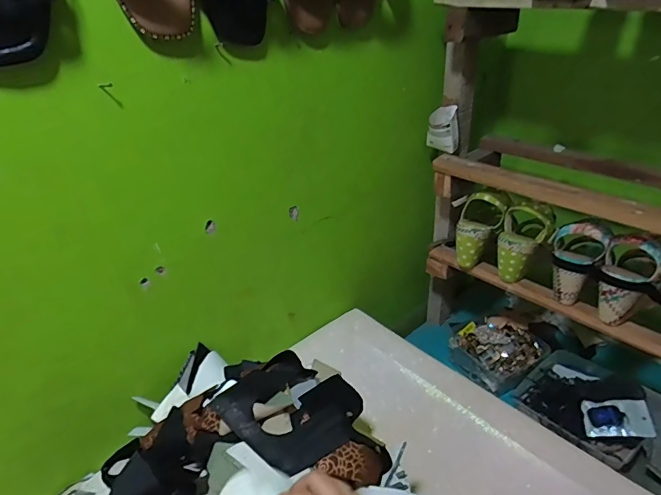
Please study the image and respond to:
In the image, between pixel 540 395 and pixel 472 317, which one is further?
pixel 472 317

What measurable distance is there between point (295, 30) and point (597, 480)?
723 millimetres

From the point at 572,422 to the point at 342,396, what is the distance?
42.7 centimetres

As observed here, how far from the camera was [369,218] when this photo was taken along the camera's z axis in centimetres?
88.6

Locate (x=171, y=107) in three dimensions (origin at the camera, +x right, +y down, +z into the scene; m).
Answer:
(-0.191, -0.168, 0.545)

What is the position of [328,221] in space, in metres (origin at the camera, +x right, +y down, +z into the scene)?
(-0.004, -0.046, 0.808)

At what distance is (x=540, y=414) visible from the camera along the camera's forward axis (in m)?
0.789

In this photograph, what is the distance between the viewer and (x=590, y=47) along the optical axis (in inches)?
35.20

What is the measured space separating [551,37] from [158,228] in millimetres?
839

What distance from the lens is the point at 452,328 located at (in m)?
1.089

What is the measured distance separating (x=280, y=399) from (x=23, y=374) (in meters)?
0.300

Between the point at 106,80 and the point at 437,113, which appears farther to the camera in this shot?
the point at 437,113

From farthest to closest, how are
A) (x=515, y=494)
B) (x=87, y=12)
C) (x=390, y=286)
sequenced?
(x=390, y=286) > (x=515, y=494) > (x=87, y=12)

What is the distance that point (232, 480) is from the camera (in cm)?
47.0

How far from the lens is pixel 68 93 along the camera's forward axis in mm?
467

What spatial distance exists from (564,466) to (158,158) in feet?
2.216

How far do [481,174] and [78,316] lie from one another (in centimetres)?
65.0

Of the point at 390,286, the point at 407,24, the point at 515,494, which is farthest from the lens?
the point at 390,286

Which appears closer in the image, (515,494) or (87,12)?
(87,12)

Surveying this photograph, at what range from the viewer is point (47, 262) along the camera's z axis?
501 mm

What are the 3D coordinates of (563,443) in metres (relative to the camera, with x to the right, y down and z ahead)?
(0.334, 0.281, 0.649)

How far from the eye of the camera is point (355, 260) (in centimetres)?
91.1

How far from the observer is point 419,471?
0.630 metres
